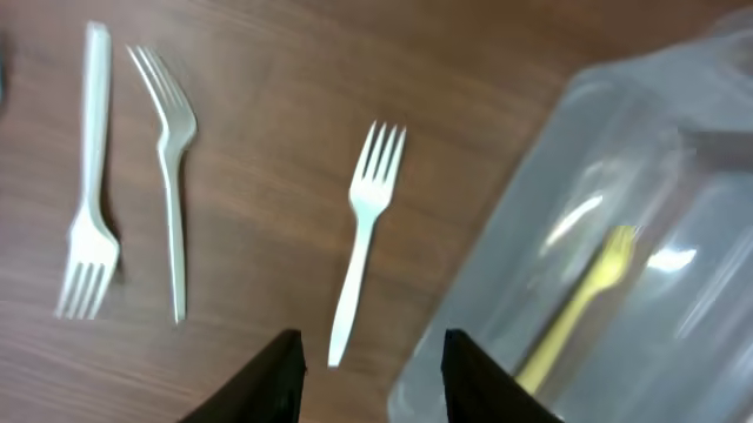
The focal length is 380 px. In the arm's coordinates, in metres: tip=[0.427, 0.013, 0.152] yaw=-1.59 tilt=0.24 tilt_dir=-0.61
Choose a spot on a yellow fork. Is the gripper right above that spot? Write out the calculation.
Yellow fork: at (575, 308)
Where the gripper would land: (342, 202)
Error right in the picture ~ 0.180 m
Error up in the picture ~ -0.088 m
Picture right, in the arm's axes = (cos(yaw), sin(yaw)) = (cos(-1.59), sin(-1.59)) = (-0.019, -1.000)
Picture up, in the arm's axes = (-sin(yaw), cos(yaw)) = (1.000, -0.019)
Move = error right * picture right + error up * picture up = 0.180 * (-0.019, -1.000) + (-0.088) * (1.000, -0.019) = (-0.091, -0.178) m
New position = tip + move = (0.427, 0.013) + (-0.091, -0.178) = (0.336, -0.165) m
Length of the move = sqrt((-0.091)**2 + (-0.178)**2) = 0.200 m
Lined up (within 0.02 m)? 0.200 >= 0.02, so no
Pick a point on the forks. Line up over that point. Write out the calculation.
Forks: at (90, 229)
Where the gripper would land: (342, 202)
Error right in the picture ~ -0.155 m
Error up in the picture ~ -0.013 m
Picture right, in the arm's axes = (cos(yaw), sin(yaw)) = (cos(-1.59), sin(-1.59)) = (-0.019, -1.000)
Picture up, in the arm's axes = (-sin(yaw), cos(yaw)) = (1.000, -0.019)
Move = error right * picture right + error up * picture up = -0.155 * (-0.019, -1.000) + (-0.013) * (1.000, -0.019) = (-0.010, 0.155) m
New position = tip + move = (0.427, 0.013) + (-0.010, 0.155) = (0.417, 0.168) m
Length of the move = sqrt((-0.010)**2 + 0.155**2) = 0.155 m
Already lined up (within 0.02 m)? 0.155 >= 0.02, so no
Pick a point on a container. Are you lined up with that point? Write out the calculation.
Container: at (612, 235)
Where the gripper would land: (342, 202)
Error right in the picture ~ 0.198 m
Error up in the picture ~ -0.028 m
Picture right, in the arm's axes = (cos(yaw), sin(yaw)) = (cos(-1.59), sin(-1.59)) = (-0.019, -1.000)
Picture up, in the arm's axes = (-sin(yaw), cos(yaw)) = (1.000, -0.019)
Move = error right * picture right + error up * picture up = 0.198 * (-0.019, -1.000) + (-0.028) * (1.000, -0.019) = (-0.032, -0.197) m
New position = tip + move = (0.427, 0.013) + (-0.032, -0.197) = (0.395, -0.184) m
Length of the move = sqrt((-0.032)**2 + (-0.197)**2) = 0.200 m
Lined up (within 0.02 m)? 0.200 >= 0.02, so no
